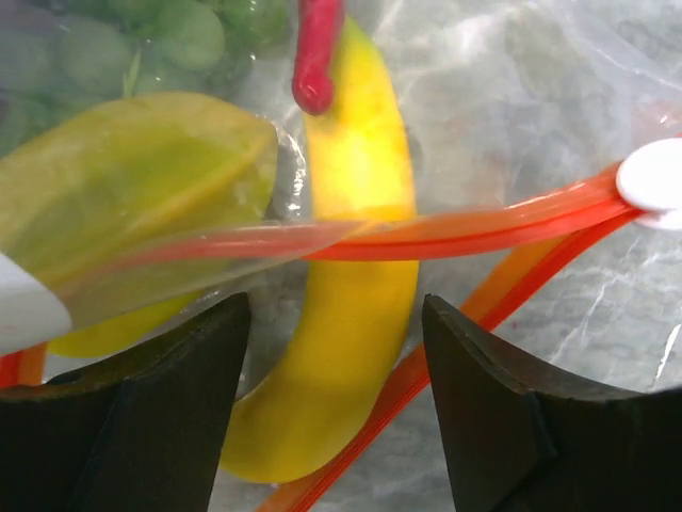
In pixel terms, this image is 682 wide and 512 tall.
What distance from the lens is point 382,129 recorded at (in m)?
0.137

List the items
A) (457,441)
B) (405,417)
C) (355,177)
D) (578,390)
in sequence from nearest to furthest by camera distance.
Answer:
(578,390) → (457,441) → (355,177) → (405,417)

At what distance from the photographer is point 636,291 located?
156 millimetres

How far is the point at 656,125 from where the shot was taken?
0.151 meters

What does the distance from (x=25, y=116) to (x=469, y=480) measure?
0.174 m

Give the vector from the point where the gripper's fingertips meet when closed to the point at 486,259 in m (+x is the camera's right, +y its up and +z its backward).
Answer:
(0.056, 0.016, -0.005)

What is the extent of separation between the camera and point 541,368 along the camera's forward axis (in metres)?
0.082

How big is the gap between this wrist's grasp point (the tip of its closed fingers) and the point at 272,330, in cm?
2.5

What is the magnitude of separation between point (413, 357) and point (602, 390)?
0.091 m

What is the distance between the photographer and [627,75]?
5.88 inches

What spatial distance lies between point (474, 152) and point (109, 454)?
137 millimetres

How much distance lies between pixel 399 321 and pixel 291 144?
0.071 m

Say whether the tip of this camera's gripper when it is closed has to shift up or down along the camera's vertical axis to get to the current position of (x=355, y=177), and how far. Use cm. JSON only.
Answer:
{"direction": "up", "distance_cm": 4.3}

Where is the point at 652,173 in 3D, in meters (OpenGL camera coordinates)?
(0.093, 0.025, -0.127)

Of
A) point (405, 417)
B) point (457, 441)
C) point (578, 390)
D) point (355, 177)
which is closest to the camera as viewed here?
point (578, 390)

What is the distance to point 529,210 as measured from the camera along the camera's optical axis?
0.462 ft

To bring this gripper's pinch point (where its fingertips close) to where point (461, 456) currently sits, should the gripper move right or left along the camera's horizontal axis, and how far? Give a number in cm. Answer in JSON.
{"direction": "right", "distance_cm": 3.1}

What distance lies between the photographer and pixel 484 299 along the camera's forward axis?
0.497ft

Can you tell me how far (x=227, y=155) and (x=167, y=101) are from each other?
2.5cm

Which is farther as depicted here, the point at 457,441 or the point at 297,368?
the point at 297,368

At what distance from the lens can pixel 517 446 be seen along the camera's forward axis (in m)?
0.063

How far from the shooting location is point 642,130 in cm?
15.1

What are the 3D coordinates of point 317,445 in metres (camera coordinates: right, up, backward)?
(-0.011, -0.063, -0.137)

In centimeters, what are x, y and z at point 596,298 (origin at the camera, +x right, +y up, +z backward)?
(9.3, -1.7, -15.6)

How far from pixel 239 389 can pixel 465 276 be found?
9.4 cm

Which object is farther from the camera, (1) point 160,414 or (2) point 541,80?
(2) point 541,80

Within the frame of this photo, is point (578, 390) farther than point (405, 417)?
No
